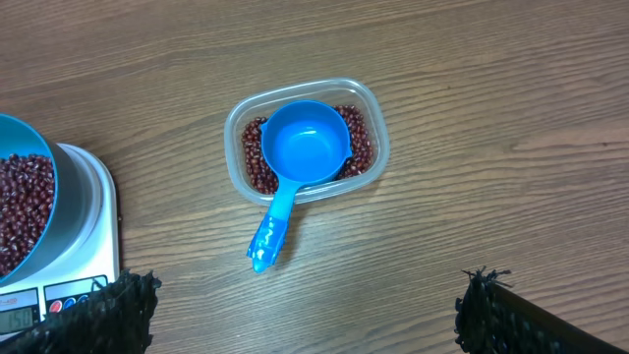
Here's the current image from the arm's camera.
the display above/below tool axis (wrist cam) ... 204 mm down.
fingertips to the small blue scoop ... 274 mm.
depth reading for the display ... 333 mm.
